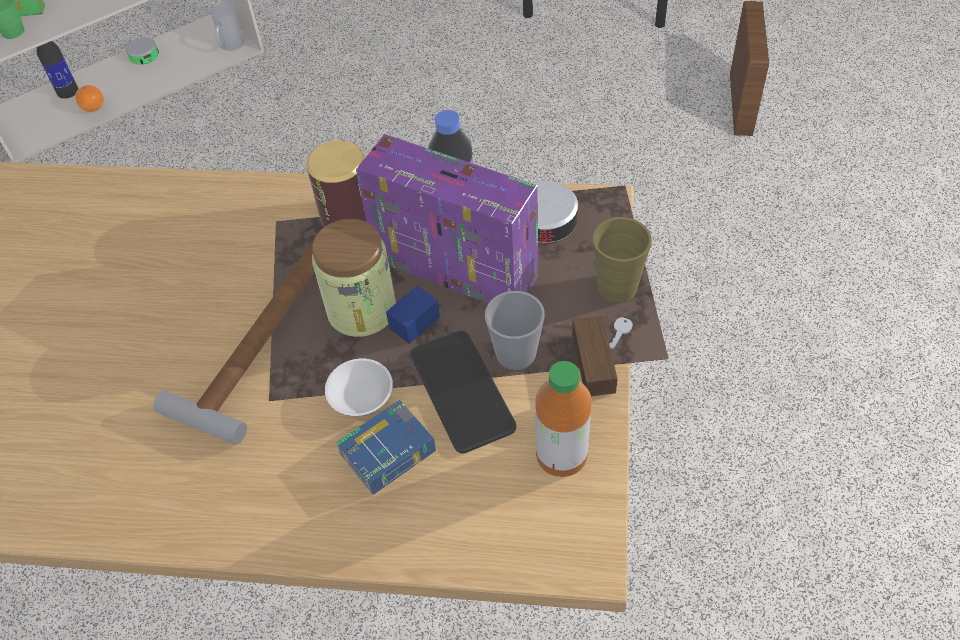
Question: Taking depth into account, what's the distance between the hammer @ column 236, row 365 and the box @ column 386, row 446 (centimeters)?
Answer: That's roughly 21.8 centimeters.

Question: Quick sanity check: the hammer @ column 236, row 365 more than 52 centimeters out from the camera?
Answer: Yep.

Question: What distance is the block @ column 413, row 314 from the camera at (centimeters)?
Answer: Close to 119.9 centimeters.

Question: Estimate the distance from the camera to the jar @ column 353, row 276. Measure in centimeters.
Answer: The jar @ column 353, row 276 sits about 113.3 centimeters away.

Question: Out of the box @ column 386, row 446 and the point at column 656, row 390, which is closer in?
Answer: The box @ column 386, row 446, it seems.

